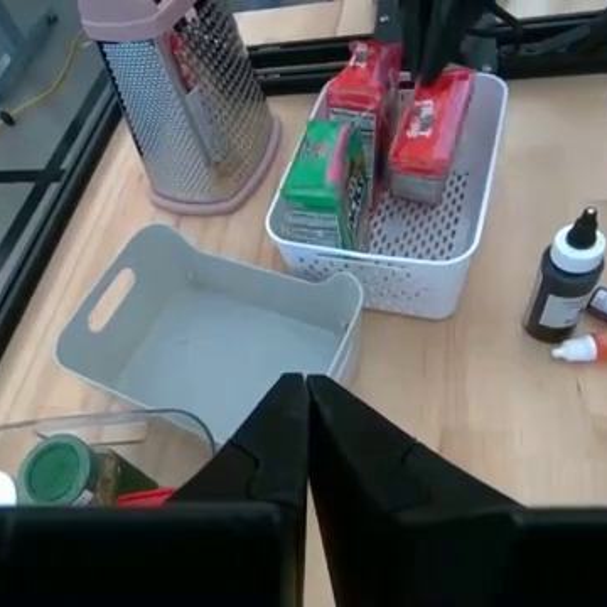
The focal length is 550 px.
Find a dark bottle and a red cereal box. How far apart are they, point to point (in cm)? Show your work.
Dark bottle: at (574, 260), depth ≈ 32.0 cm
Red cereal box: at (430, 125), depth ≈ 38.2 cm
Offset across the image ≈ 12.0 cm
Depth offset = 38.2 − 32.0 = 6.2 cm
Total distance = √(offset across the image² + depth offset²) = √(12.0² + 6.2²) = 13.5 cm
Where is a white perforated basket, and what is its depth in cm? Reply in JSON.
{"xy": [412, 267], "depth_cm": 36.4}
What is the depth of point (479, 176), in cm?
47.5
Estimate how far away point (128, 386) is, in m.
0.449
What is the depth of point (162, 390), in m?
0.441
